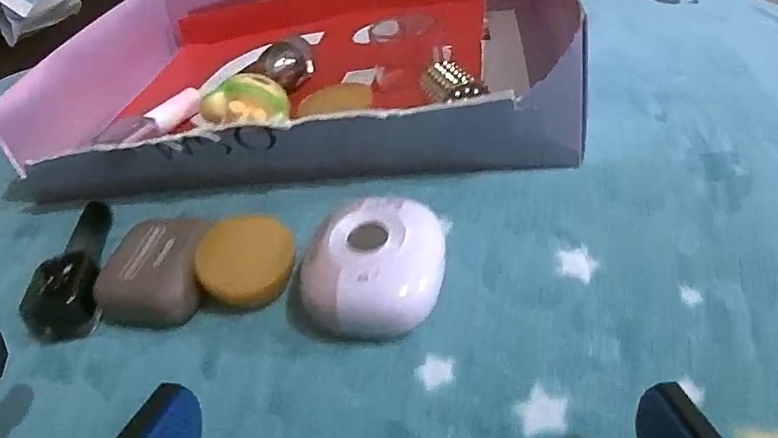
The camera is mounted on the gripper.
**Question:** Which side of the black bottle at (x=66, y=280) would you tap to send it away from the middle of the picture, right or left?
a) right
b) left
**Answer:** a

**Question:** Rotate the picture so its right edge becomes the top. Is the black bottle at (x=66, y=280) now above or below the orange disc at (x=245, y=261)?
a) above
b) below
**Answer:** b

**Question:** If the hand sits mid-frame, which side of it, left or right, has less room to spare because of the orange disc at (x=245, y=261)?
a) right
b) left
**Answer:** b

